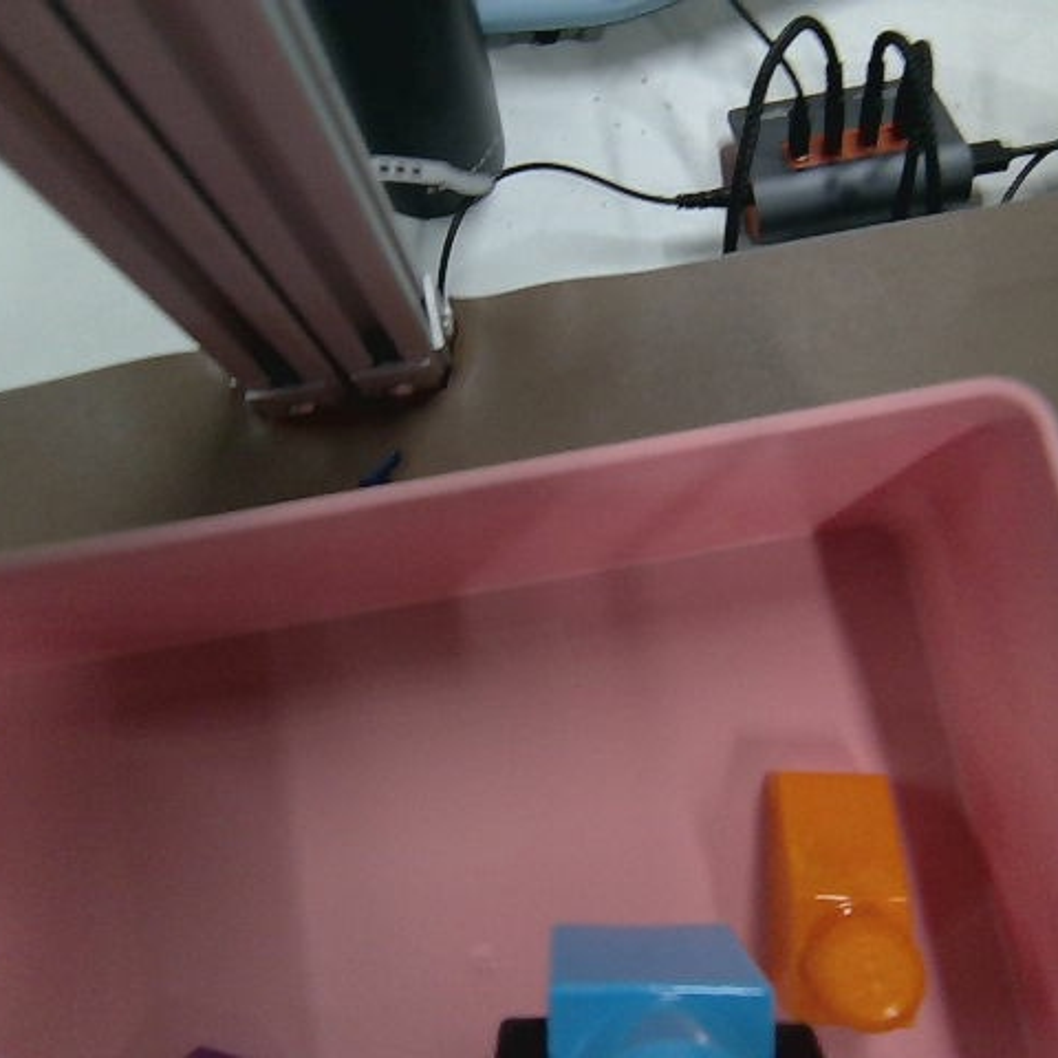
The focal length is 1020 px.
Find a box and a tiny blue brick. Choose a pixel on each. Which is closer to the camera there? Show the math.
Box: pixel (265, 783), depth ≈ 31.9 cm
Tiny blue brick: pixel (638, 990), depth ≈ 13.6 cm
Compare the depths: 13.6 < 31.9
Closer to the camera: tiny blue brick
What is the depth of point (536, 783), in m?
0.315
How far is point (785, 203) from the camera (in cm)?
43.6
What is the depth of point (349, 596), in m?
0.306
